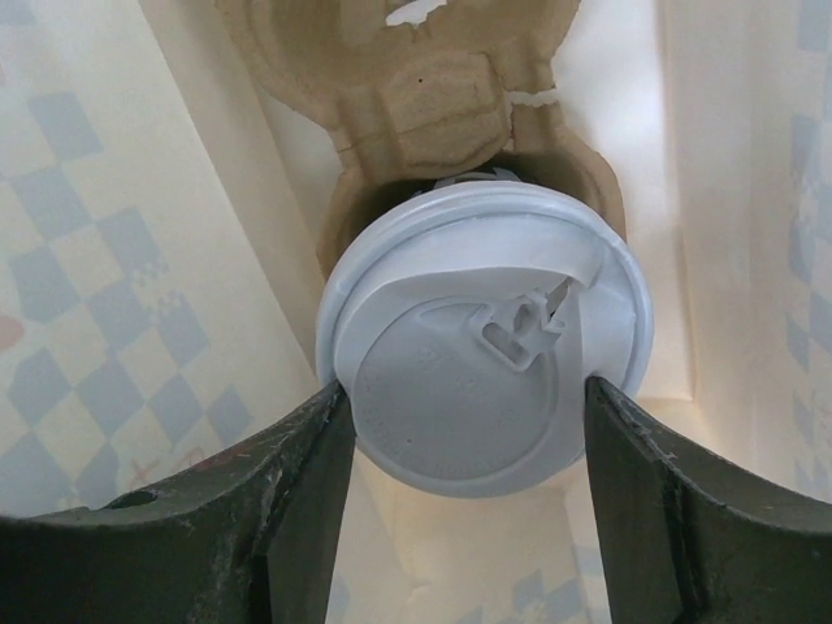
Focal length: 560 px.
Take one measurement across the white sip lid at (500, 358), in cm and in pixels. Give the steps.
Physical size ≈ 8.0 cm
Opposite edges: (406, 201), (564, 466)
Size in the image = sqrt((564 - 406)^2 + (466 - 201)^2) = 309 px
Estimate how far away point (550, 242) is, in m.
0.129
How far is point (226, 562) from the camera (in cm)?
6.9
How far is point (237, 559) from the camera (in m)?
0.072
